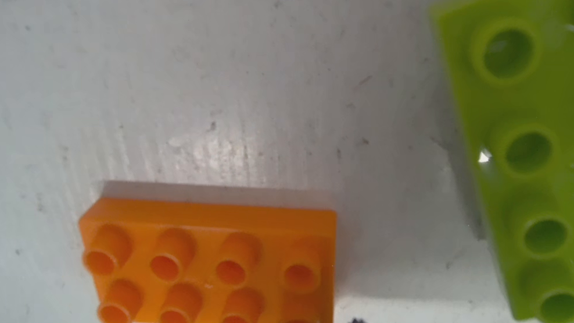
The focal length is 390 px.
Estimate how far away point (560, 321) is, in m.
0.079
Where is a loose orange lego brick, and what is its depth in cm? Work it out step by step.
Pixel: (210, 274)
Edge pixels: (84, 264), (334, 278)
Apparent size = √((334 - 84)² + (278 - 264)²) = 250 px
Actual size ≈ 6.2 cm
Distance = focal length · actual size / apparent size = 390 · 6.2 / 250 = 9.7 cm
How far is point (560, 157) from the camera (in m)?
0.071
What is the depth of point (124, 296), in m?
0.100
